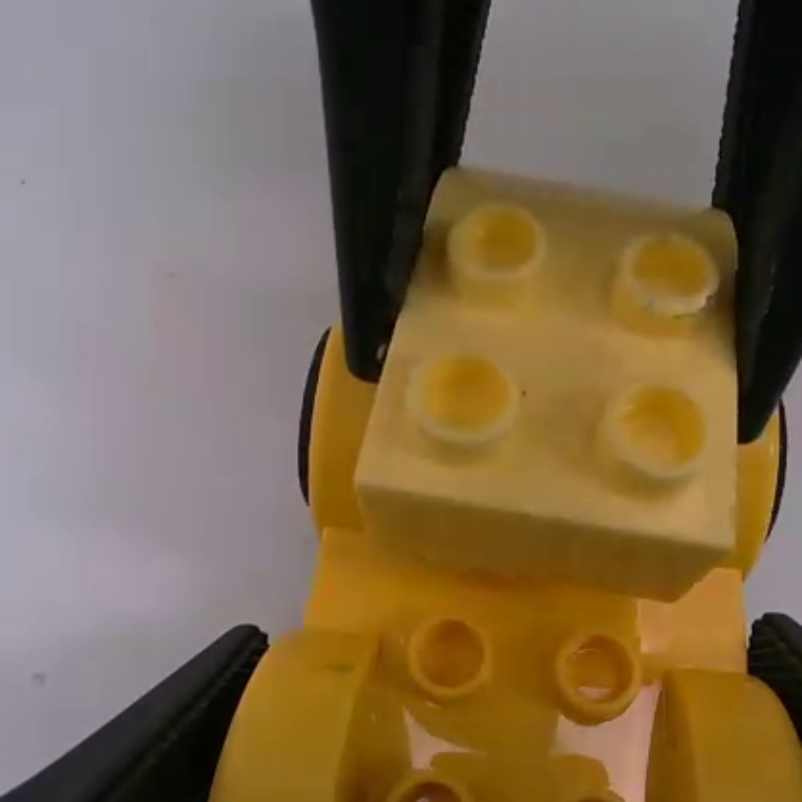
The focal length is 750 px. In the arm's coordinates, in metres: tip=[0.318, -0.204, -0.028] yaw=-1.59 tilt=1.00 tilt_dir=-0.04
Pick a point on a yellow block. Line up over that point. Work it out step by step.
Yellow block: at (549, 440)
Going straight down, the gripper lands at: (507, 662)
Error right in the image ≈ 0.004 m
Error up in the image ≈ 0.015 m
Image right, in the arm's axes = (cos(yaw), sin(yaw)) = (cos(-1.59), sin(-1.59)) = (-0.019, -1.000)
Image up, in the arm's axes = (-sin(yaw), cos(yaw)) = (1.000, -0.019)
Move = error right * image right + error up * image up = 0.004 * (-0.019, -1.000) + 0.015 * (1.000, -0.019) = (0.015, -0.004) m
Target = tip + move = (0.318, -0.204) + (0.015, -0.004) = (0.333, -0.208) m
Length of the move = sqrt(0.015^2 + (-0.004)^2) = 0.016 m
Lined up to begin with (within 0.02 m)? 0.016 < 0.02, so yes
